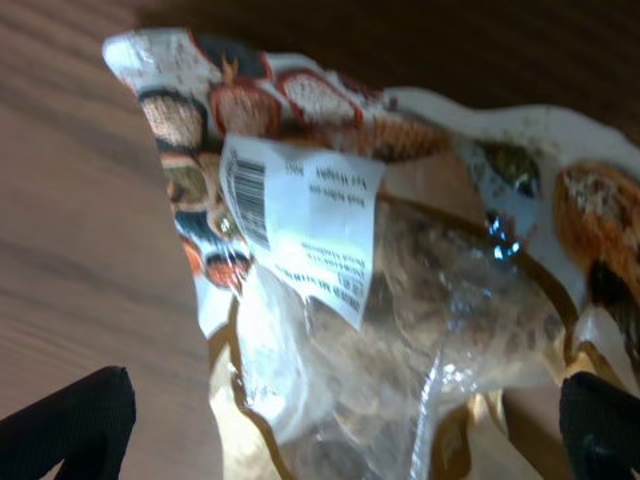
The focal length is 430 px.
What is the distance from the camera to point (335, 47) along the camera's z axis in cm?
11.1

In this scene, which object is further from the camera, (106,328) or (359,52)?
(106,328)

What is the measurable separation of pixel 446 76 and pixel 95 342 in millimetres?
157

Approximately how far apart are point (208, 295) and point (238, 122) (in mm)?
59

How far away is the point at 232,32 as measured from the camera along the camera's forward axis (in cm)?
11.3

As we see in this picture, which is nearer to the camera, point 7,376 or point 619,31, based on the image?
point 619,31

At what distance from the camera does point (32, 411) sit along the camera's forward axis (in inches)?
2.94

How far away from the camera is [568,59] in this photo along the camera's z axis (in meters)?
0.103

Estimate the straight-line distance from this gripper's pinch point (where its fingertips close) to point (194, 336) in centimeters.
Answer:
8.5

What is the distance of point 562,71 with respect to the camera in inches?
4.09

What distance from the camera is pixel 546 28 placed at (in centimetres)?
10.1

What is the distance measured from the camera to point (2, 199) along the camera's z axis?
14.9 centimetres

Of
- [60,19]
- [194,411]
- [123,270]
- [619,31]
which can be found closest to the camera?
[619,31]

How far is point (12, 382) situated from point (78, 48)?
14.6 cm

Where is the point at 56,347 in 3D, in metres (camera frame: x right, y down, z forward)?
(-0.104, 0.042, 0.177)

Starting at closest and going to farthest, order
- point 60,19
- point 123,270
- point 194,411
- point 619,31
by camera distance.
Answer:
point 619,31
point 60,19
point 123,270
point 194,411

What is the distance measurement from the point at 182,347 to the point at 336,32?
12.2cm

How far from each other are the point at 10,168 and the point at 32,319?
0.201ft

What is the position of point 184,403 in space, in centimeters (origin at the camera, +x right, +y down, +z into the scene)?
(-5.5, 6.7, 18.0)

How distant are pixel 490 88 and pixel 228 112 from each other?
0.067 meters

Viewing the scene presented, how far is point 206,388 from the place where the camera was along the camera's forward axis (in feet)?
0.571

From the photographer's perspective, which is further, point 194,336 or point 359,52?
point 194,336

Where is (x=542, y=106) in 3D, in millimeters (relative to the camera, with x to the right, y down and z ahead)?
(58, -35, 108)

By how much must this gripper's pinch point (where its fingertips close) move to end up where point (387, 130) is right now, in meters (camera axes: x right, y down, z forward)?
(0.011, -0.061, 0.010)

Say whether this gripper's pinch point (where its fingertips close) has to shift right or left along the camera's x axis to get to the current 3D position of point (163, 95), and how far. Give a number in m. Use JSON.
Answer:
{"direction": "left", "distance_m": 0.045}

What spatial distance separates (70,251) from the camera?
0.506 feet

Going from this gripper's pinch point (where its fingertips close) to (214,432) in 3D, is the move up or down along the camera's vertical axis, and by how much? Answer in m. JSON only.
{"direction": "down", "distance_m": 0.048}
